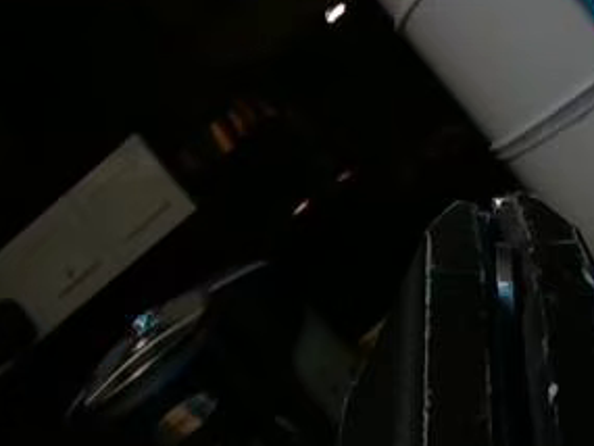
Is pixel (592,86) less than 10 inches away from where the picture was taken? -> No.
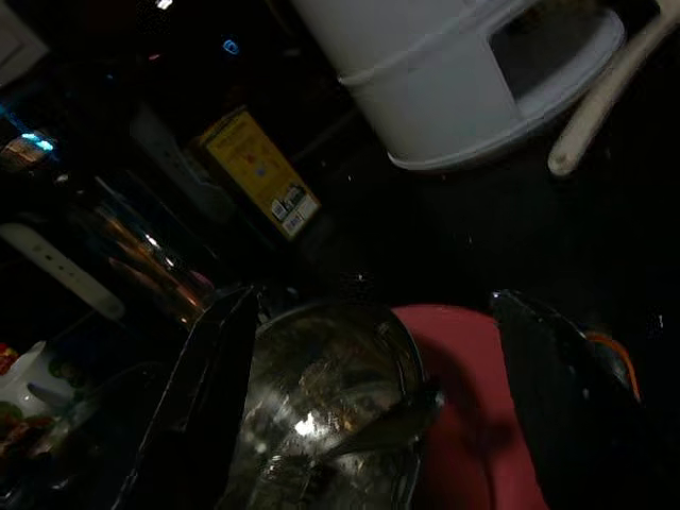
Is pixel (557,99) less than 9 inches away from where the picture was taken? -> No.
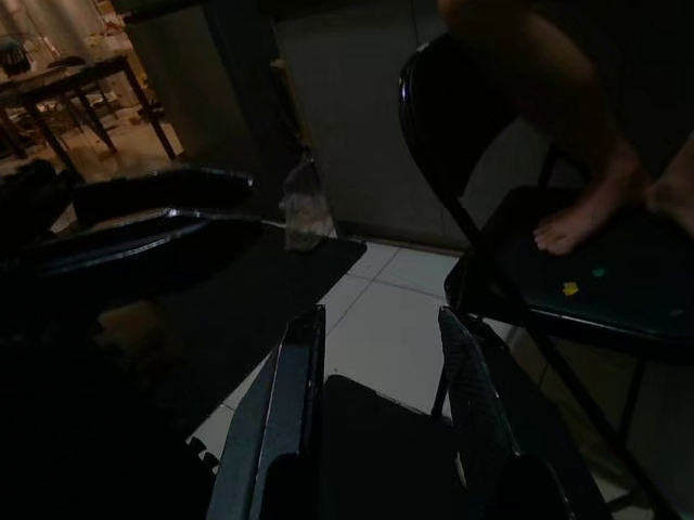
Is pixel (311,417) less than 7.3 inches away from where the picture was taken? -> Yes.
